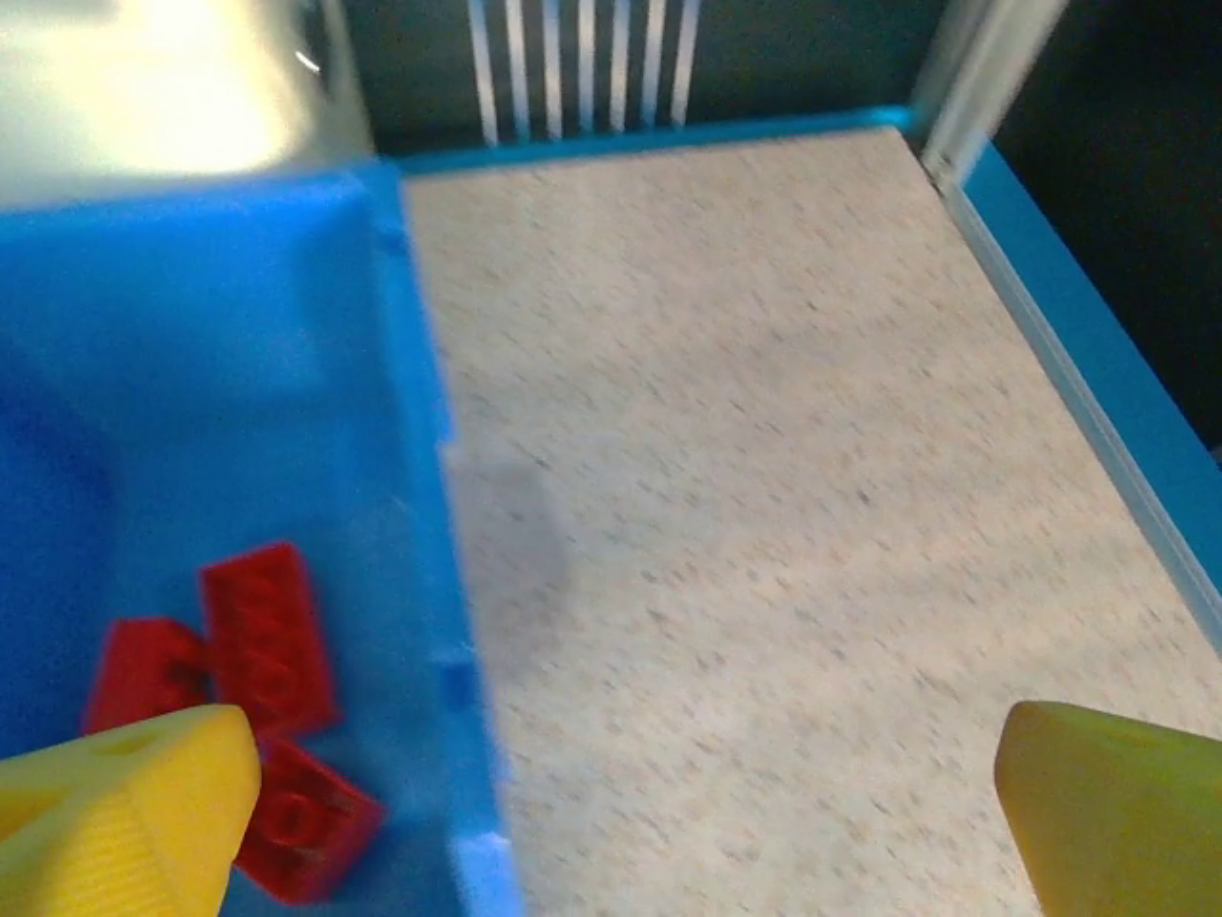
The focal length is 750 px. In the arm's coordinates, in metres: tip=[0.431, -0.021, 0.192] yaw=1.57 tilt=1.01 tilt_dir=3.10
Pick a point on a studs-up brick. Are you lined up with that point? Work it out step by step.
Studs-up brick: pixel (264, 639)
Going straight down, the gripper lands at: (594, 856)
Gap right in the picture: about -0.111 m
Gap up in the picture: about 0.063 m
Picture right, in the arm's axes = (cos(yaw), sin(yaw)) = (cos(1.57), sin(1.57)) = (0.001, 1.000)
Picture up, in the arm's axes = (-sin(yaw), cos(yaw)) = (-1.000, 0.001)
Move = gap right * picture right + gap up * picture up = -0.111 * (0.001, 1.000) + 0.063 * (-1.000, 0.001) = (-0.063, -0.111) m
Goal = tip + move = (0.431, -0.021) + (-0.063, -0.111) = (0.368, -0.132) m
Distance to move = sqrt((-0.063)^2 + (-0.111)^2) = 0.128 m
Lined up (within 0.02 m)? 0.128 >= 0.02, so no
